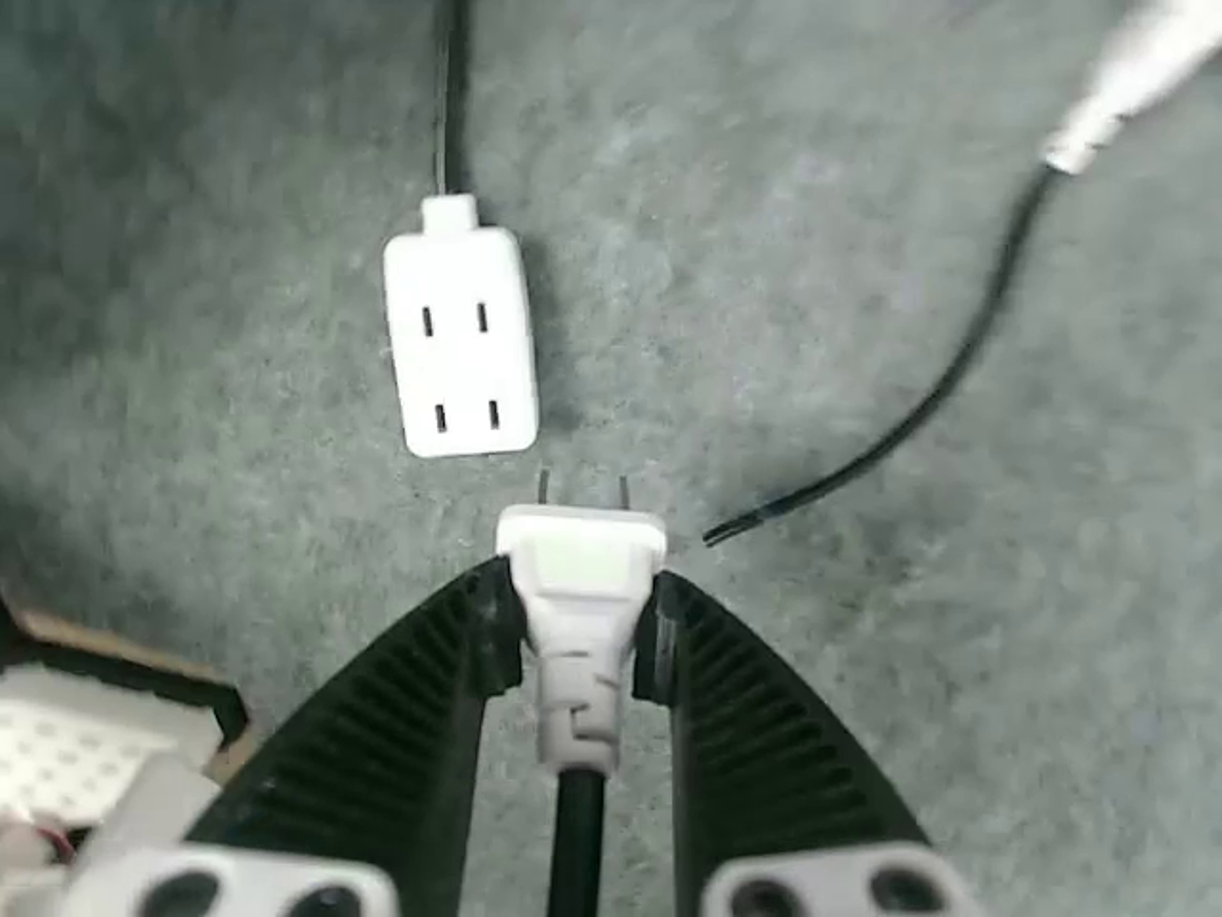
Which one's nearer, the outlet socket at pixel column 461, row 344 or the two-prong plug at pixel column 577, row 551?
I'd say the two-prong plug.
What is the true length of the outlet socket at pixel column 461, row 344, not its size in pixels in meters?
0.057 m.
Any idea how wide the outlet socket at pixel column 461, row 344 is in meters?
Just about 0.030 m.
